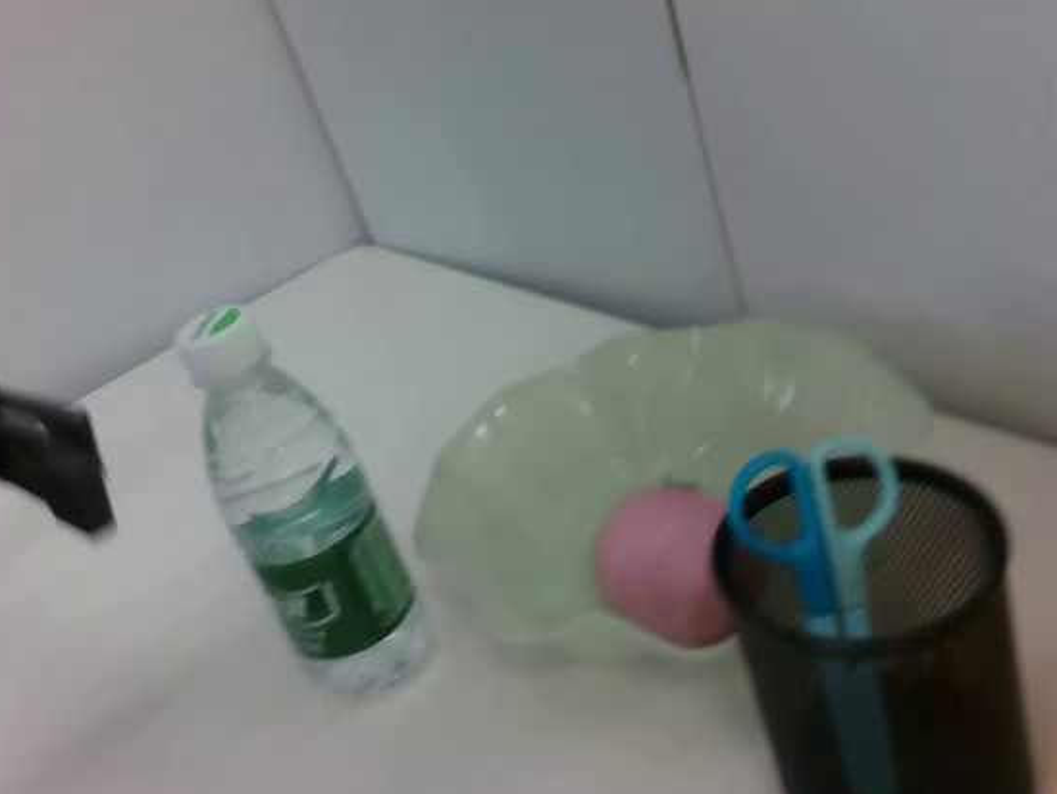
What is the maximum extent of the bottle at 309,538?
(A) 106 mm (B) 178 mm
B
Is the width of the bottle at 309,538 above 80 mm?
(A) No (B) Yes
A
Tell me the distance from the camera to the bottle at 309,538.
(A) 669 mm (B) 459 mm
B
